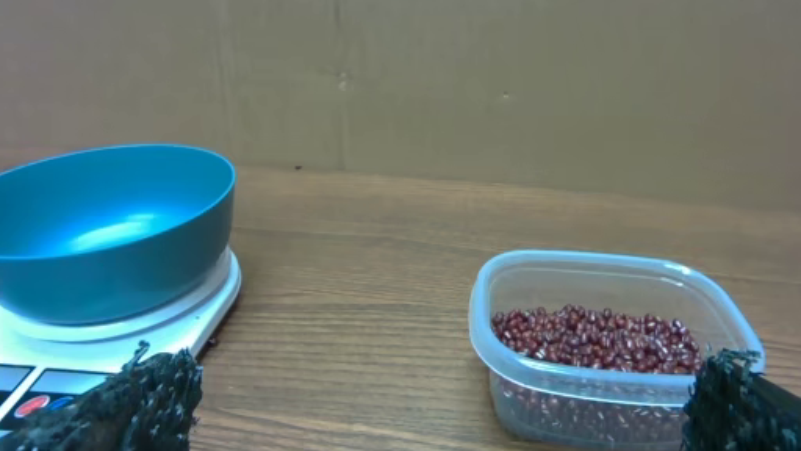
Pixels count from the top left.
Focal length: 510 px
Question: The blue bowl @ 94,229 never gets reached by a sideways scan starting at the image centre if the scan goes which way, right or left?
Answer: Right.

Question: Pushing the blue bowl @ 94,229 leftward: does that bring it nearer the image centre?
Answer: No.

